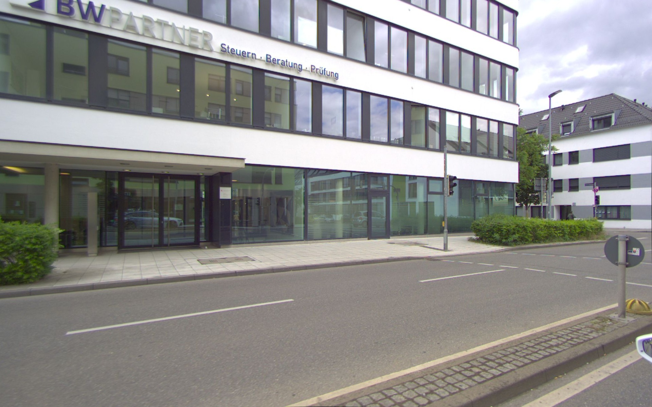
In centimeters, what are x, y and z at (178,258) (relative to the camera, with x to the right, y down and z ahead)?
(-491, 165, 1096)

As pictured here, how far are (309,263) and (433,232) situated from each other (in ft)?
43.9

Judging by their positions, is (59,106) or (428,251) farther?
(428,251)

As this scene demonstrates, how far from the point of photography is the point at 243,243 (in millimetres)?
13365

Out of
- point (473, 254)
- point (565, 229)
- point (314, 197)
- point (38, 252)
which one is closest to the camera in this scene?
point (38, 252)

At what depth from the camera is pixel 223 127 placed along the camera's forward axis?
12771 mm

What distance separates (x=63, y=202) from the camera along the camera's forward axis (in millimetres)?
12388

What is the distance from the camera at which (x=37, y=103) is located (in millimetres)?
10072

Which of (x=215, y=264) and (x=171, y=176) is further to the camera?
(x=171, y=176)

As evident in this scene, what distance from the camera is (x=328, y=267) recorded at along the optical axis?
9.87m

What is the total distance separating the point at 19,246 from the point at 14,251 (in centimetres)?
11

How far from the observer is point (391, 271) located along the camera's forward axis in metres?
9.21

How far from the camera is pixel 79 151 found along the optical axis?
9.19 metres

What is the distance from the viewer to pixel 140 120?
11.4 m

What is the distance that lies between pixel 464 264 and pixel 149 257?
10224mm

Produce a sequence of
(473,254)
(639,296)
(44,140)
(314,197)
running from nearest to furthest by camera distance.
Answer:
(639,296), (44,140), (473,254), (314,197)

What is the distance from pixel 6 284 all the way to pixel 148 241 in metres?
6.16

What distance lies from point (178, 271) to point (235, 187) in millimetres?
27592

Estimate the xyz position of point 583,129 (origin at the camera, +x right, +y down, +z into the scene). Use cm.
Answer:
(2597, -749, 3406)

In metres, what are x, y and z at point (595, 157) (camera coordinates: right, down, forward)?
(26.69, -4.64, 33.43)

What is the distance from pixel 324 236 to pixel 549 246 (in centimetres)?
1081

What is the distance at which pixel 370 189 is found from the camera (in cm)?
1643
